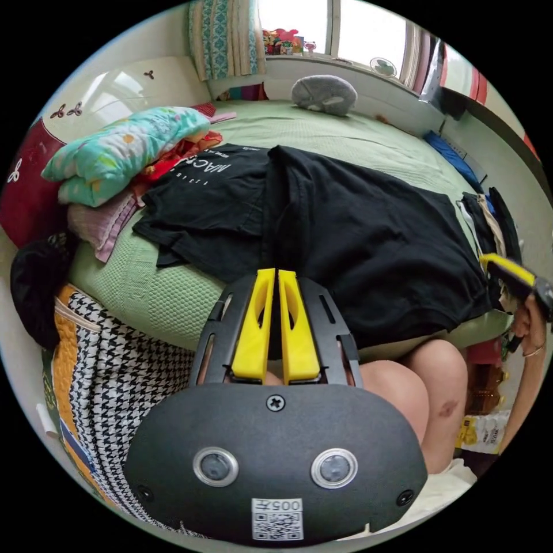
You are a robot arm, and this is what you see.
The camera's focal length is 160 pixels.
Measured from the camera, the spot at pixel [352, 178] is 0.292 m away.
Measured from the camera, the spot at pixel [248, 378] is 0.061 m away.
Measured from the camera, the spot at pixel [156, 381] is 0.309 m away.
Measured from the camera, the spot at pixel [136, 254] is 0.236 m away.
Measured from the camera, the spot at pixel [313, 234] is 0.241 m away.
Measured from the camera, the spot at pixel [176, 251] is 0.238 m away.
